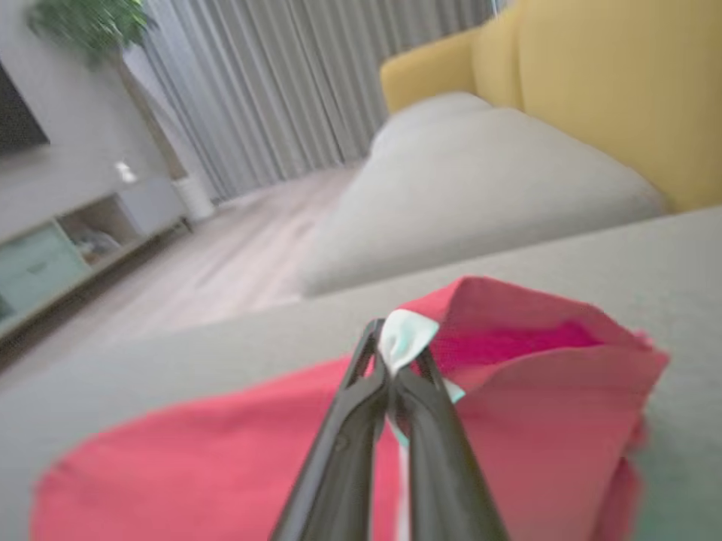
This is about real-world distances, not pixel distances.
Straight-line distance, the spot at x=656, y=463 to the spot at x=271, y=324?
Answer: ~0.321 m
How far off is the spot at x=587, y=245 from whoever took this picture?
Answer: Maybe 0.318 m.
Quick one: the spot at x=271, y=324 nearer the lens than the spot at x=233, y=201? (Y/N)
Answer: Y
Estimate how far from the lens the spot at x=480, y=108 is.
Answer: 1.537 m from the camera.
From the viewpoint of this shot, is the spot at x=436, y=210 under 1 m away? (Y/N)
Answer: Y
